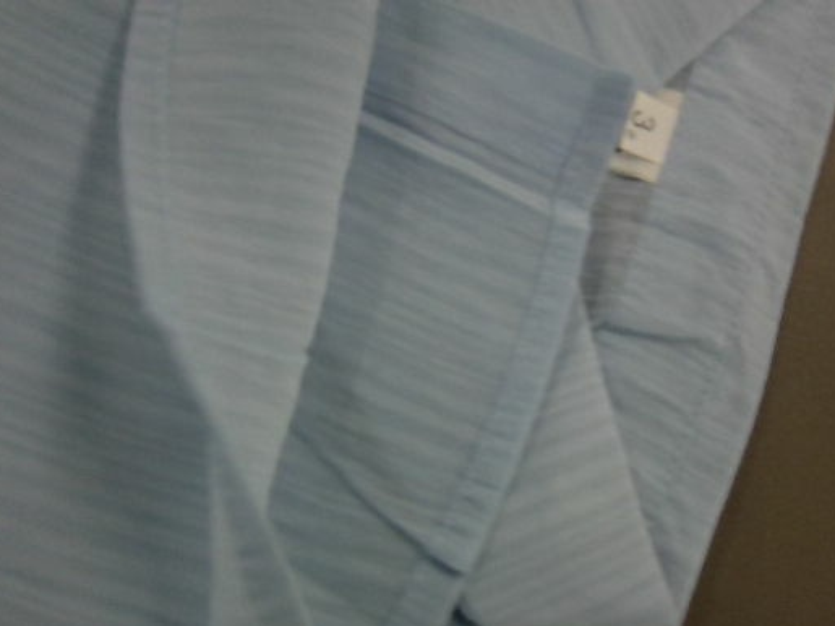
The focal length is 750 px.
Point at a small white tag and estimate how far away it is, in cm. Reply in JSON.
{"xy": [647, 130], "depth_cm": 17.8}
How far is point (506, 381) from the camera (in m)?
0.162
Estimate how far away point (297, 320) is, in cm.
15.4
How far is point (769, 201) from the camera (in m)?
0.183
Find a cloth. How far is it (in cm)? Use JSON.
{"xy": [338, 390], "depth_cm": 15.4}
